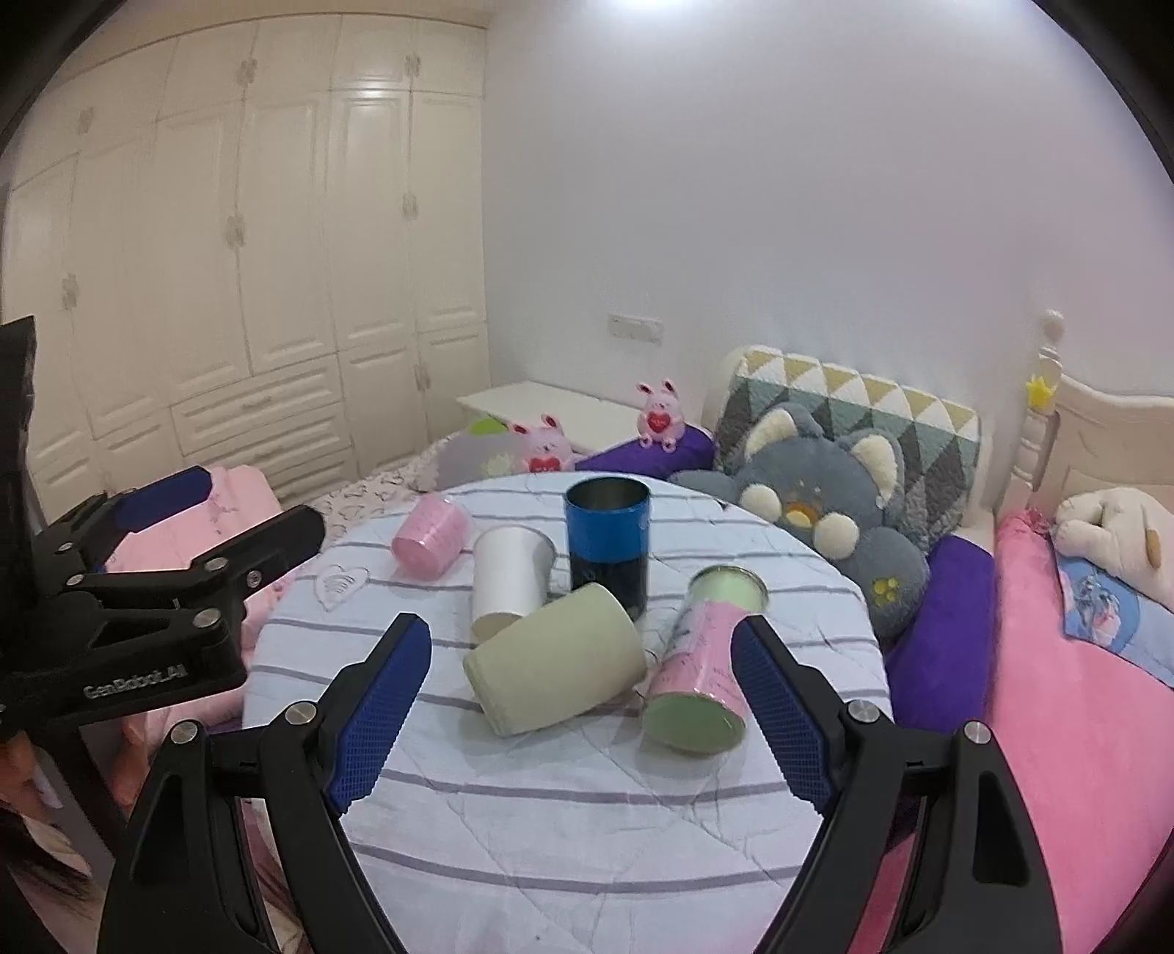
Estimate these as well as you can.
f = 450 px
For the pink cup at (x=434, y=534) to get to the blue-and-black tin cup at (x=621, y=548), it must be dragged across the image to the right.
In the camera's frame, moving the white paper cup at (x=511, y=558) to where the pink cup at (x=434, y=534) is takes 81 mm left, 13 mm up and 54 mm forward.
